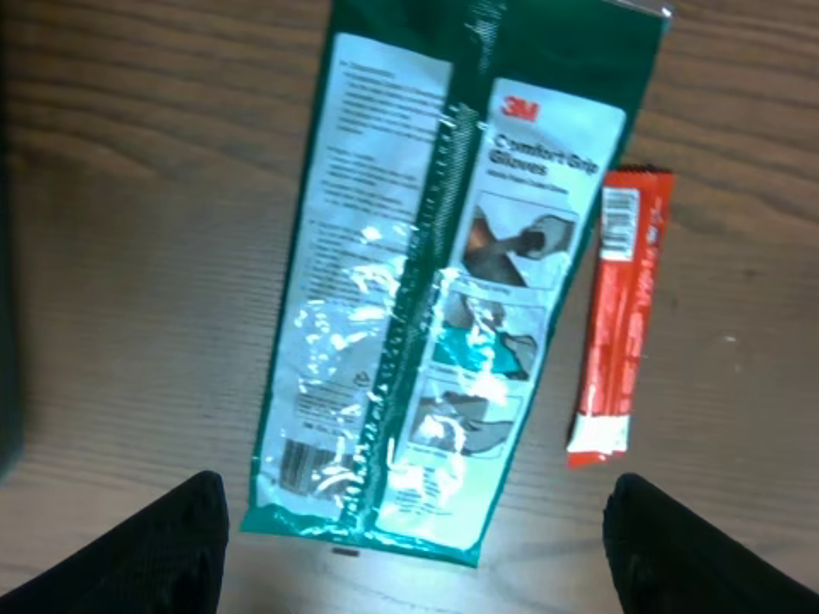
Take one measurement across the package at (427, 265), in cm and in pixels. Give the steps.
Physical size ~ 13.3 cm
Edges: (294, 242), (566, 289)
Size in the image = sqrt((566 - 294)**2 + (289 - 242)**2) = 276 px
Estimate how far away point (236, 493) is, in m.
0.32
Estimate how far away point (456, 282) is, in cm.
25.8
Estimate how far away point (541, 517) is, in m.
0.33
